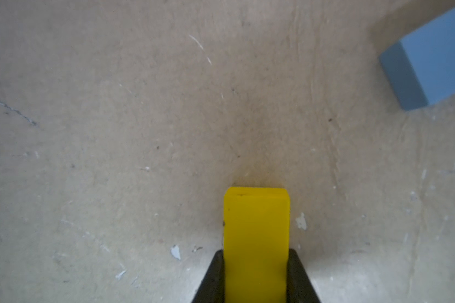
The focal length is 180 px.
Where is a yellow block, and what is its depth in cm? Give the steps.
Position in the image: (256, 209)
Endpoints: (223, 253), (288, 254)
Size in the image = sqrt((288 - 223)**2 + (254 - 253)**2) = 65 px
Actual size ~ 2.9 cm
Depth = focal length * actual size / size in the image = 180 * 2.9 / 65 = 8.0 cm
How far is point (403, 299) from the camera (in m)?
0.096
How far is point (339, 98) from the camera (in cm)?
9.2
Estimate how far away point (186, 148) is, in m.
0.100
